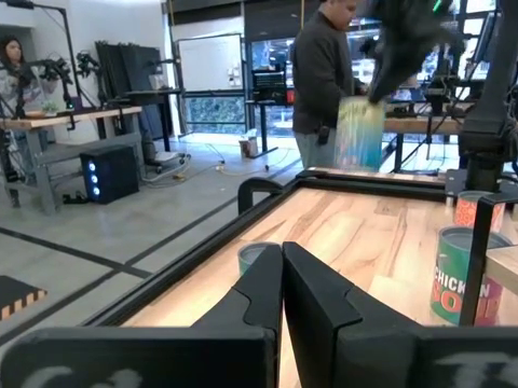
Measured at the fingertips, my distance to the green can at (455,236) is 33.3 centimeters.
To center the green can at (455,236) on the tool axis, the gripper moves 20.9 centimeters to the right and 10.9 centimeters down.
